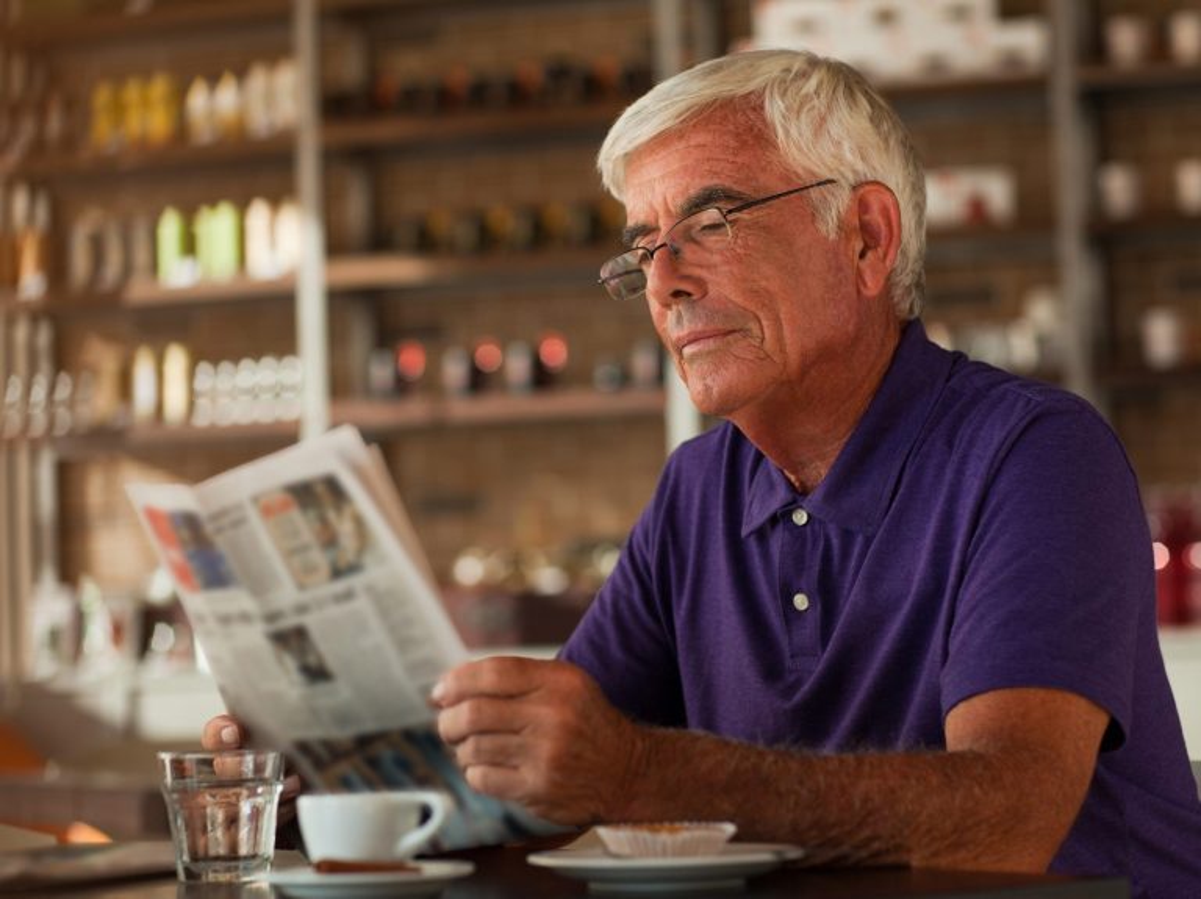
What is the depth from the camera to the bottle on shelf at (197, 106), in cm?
599.2
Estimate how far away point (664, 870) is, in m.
1.15
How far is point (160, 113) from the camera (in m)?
6.04
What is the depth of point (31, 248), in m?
6.20
